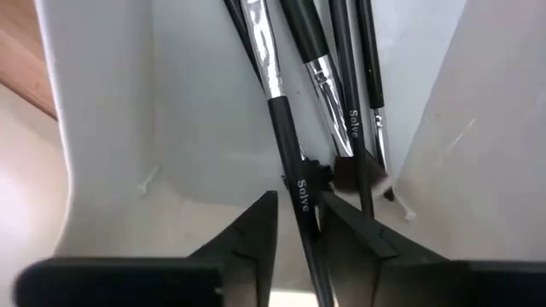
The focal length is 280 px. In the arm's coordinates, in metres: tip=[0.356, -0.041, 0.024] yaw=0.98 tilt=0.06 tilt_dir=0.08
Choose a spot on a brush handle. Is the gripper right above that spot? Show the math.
Brush handle: at (294, 171)
Spot straight below the gripper: (300, 202)
Offset right in the image ≈ -0.003 m
Offset up in the image ≈ 0.015 m
Image right, in the arm's axes = (cos(yaw), sin(yaw)) = (cos(0.98), sin(0.98)) = (0.557, 0.830)
Image up, in the arm's axes = (-sin(yaw), cos(yaw)) = (-0.830, 0.557)
Move = offset right × image right + offset up × image up = -0.003 × (0.557, 0.830) + 0.015 × (-0.830, 0.557) = (-0.014, 0.006) m
New position = tip + move = (0.356, -0.041) + (-0.014, 0.006) = (0.342, -0.035) m
Length of the move = √((-0.014)² + 0.006²) = 0.015 m
Lined up (within 0.02 m)? 0.015 < 0.02, so yes
